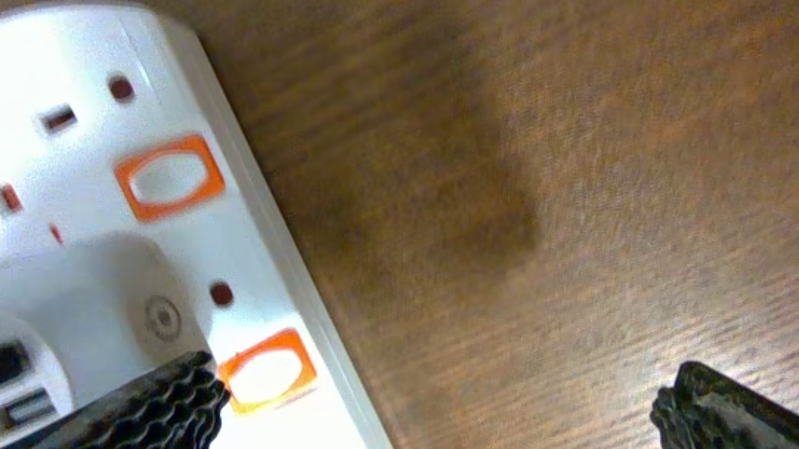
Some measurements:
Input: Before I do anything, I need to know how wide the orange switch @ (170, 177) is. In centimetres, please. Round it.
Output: 2 cm
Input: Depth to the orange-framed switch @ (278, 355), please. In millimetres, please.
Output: 121 mm
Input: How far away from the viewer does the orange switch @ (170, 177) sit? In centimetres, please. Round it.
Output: 12 cm
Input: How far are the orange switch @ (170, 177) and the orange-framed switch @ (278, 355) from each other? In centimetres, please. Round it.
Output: 5 cm
